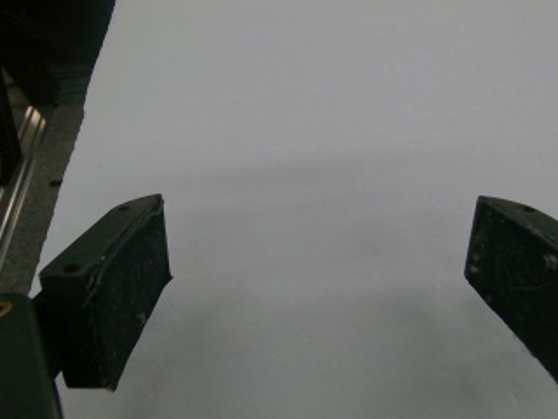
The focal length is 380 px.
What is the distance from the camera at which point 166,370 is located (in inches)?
4.94

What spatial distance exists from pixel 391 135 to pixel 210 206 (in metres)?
0.088

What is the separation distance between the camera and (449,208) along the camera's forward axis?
149mm

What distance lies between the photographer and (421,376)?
4.59 inches

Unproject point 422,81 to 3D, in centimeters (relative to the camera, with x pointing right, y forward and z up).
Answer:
(7.3, 19.3, 6.6)

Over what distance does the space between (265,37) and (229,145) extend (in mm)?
90

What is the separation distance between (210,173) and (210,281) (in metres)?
0.053

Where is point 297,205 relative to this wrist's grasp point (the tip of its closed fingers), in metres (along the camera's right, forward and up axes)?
(-0.002, 0.044, 0.009)

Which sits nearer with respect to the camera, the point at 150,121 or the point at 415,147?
the point at 415,147

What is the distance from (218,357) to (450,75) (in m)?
0.173

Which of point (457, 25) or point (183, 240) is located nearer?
point (183, 240)

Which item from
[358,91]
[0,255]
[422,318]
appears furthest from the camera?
[0,255]

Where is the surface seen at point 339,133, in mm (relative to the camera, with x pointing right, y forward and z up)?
(28, 178, 36)

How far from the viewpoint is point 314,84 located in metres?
0.199

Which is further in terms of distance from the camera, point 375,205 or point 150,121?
point 150,121

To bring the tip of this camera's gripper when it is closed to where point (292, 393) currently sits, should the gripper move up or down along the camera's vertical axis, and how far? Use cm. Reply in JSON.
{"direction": "down", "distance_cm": 5.0}

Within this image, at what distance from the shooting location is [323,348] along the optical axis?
0.124 meters

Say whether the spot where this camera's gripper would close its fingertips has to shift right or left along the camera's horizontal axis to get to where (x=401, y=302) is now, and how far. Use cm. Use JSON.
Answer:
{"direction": "right", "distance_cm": 3.3}

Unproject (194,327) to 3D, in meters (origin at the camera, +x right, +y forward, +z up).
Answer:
(-0.030, 0.133, -0.041)

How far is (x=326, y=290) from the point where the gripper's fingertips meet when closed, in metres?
0.031

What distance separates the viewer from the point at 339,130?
0.179 m

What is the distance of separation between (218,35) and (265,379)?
0.659 feet

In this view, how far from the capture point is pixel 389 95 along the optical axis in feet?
0.620

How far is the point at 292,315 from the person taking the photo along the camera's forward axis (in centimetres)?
13.2

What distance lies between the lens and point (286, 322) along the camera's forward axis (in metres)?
0.130

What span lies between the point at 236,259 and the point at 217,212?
24mm

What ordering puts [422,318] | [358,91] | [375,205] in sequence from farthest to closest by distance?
[358,91]
[375,205]
[422,318]
